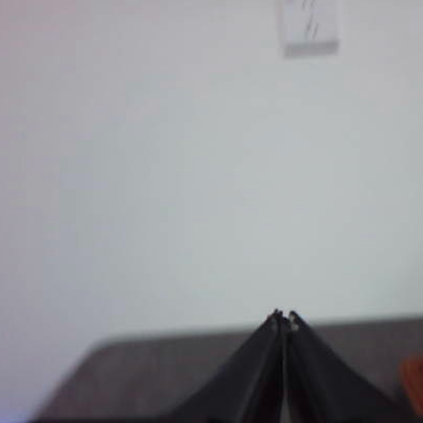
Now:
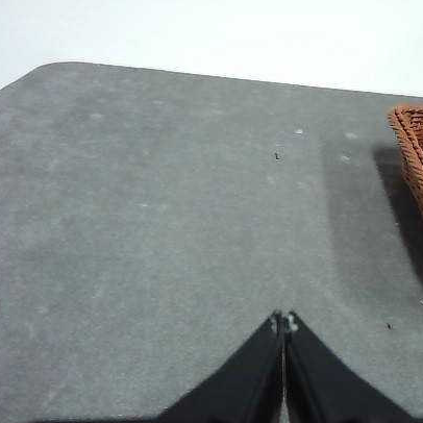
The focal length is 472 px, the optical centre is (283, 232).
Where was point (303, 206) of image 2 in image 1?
out of view
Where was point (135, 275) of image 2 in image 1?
out of view
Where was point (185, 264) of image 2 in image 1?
out of view
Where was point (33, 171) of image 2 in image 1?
out of view
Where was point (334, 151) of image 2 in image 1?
hidden
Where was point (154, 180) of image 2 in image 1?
out of view
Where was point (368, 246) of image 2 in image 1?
out of view
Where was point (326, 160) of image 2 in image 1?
hidden
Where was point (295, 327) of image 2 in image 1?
on the gripper
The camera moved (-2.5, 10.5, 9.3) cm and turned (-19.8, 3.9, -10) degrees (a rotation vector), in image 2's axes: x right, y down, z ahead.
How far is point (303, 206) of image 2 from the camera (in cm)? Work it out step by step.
Match in image 1: out of view, so can't triangulate
Depth by eye ~ 42.0 cm
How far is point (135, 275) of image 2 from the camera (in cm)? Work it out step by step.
Match in image 1: out of view, so can't triangulate
Depth by eye ~ 31.7 cm
